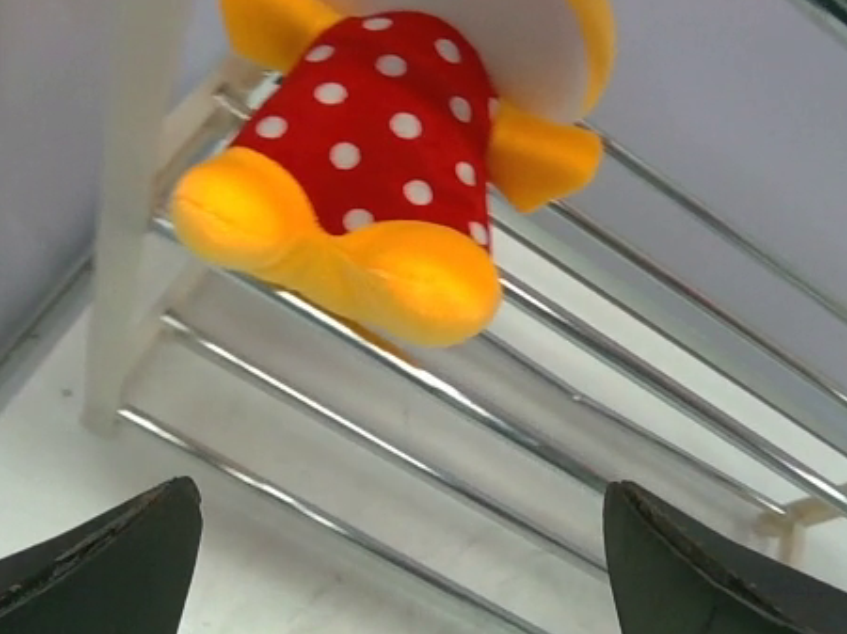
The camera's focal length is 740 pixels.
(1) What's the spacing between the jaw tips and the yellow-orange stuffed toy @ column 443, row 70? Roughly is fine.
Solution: Looks like 141 millimetres.
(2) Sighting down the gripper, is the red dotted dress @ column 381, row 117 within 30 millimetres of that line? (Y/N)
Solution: Y.
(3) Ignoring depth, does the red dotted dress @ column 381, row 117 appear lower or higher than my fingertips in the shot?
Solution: The red dotted dress @ column 381, row 117 is higher in the shot.
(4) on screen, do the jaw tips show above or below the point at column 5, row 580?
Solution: In the image, the jaw tips are above the point at column 5, row 580.
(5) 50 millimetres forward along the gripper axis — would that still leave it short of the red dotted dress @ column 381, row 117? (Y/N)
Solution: Y.
